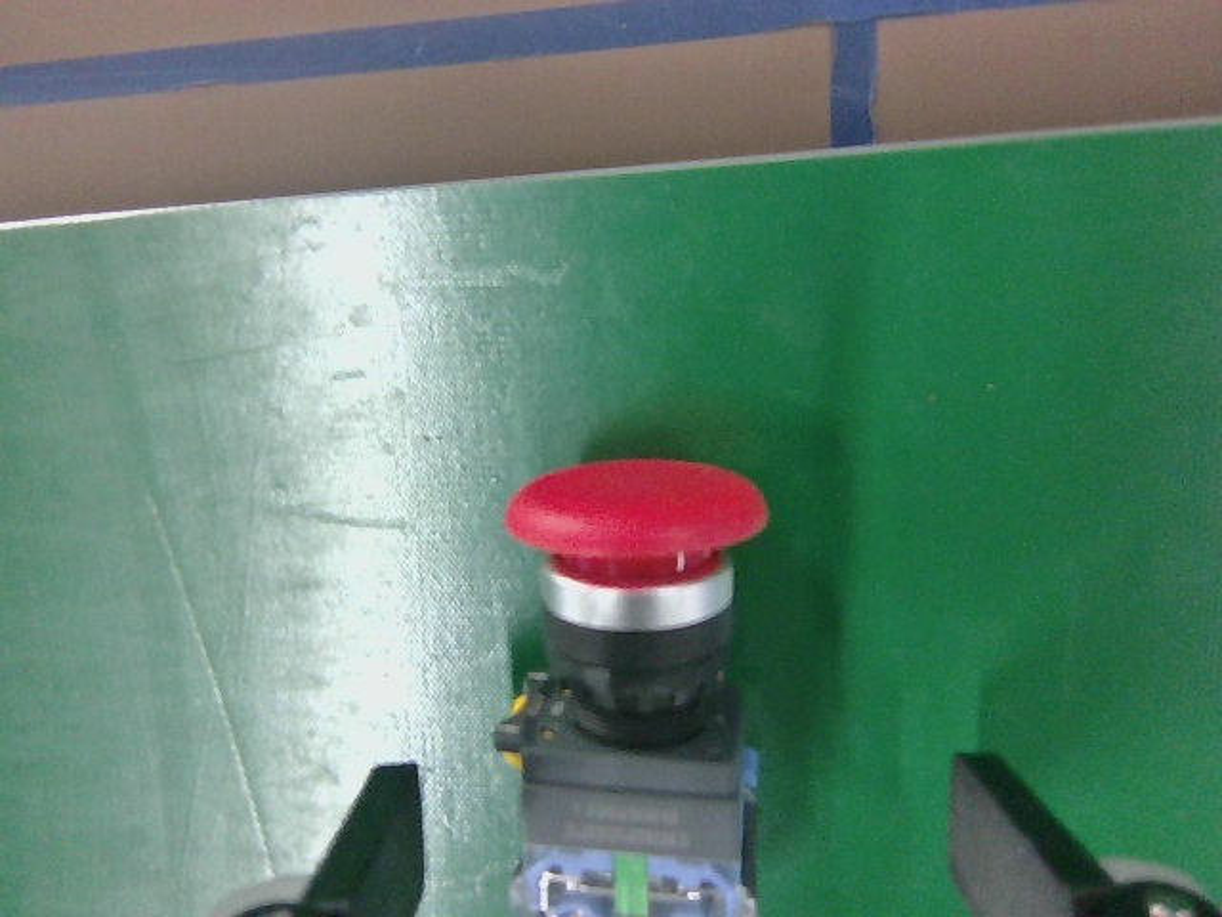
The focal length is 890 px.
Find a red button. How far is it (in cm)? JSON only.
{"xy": [631, 520], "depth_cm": 12.9}
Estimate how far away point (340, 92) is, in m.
0.214
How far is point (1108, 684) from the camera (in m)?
0.145
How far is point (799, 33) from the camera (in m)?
0.196
